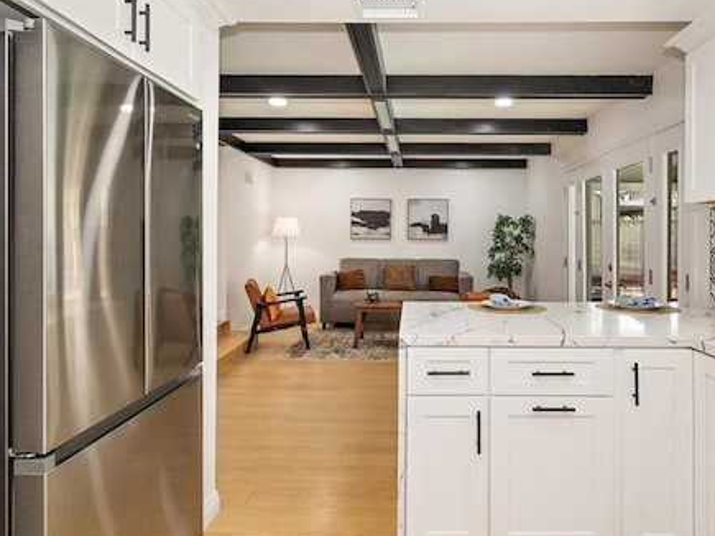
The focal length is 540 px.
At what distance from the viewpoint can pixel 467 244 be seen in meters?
8.07

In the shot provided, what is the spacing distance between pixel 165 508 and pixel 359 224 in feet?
21.2

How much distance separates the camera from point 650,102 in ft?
11.6

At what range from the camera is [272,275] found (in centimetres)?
818

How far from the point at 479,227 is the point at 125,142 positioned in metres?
6.87

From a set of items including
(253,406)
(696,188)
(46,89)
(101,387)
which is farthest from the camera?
(253,406)

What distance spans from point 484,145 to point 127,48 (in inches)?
208

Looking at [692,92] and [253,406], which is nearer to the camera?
[692,92]

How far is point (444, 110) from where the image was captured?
16.0ft

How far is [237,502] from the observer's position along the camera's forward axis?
8.84 ft

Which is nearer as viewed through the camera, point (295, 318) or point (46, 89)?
point (46, 89)

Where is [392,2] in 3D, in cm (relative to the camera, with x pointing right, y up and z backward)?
(15, 109, -216)

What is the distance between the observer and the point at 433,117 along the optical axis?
203 inches

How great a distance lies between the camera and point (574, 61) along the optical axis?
3.35 m

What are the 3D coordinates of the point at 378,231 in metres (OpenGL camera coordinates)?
(0.35, 0.57, -8.19)

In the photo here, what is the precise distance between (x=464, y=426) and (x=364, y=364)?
348 cm

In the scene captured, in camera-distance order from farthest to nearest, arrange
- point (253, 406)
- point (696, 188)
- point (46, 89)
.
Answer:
point (253, 406), point (696, 188), point (46, 89)

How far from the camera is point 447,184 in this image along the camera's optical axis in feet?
26.4

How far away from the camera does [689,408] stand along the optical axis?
188 centimetres

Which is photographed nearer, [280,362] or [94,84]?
[94,84]

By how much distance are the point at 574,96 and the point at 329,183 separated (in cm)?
500

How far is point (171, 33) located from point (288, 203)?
20.5 ft

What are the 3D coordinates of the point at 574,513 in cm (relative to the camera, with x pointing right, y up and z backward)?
(81, -92, -196)
